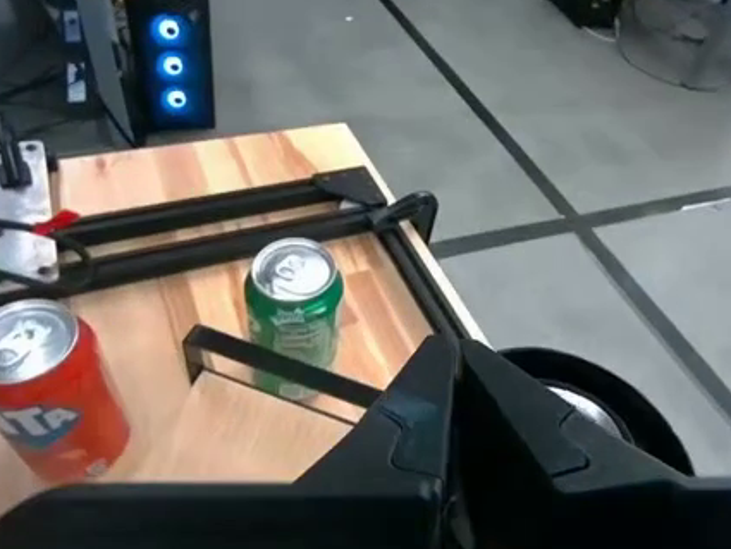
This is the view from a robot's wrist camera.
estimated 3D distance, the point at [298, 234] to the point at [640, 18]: 346.0 cm.
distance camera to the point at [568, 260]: 177.9 cm.
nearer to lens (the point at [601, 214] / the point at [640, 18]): The point at [601, 214].
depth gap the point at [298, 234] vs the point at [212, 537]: 50.3 cm.
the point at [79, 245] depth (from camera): 48.6 cm.
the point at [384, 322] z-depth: 48.6 cm.
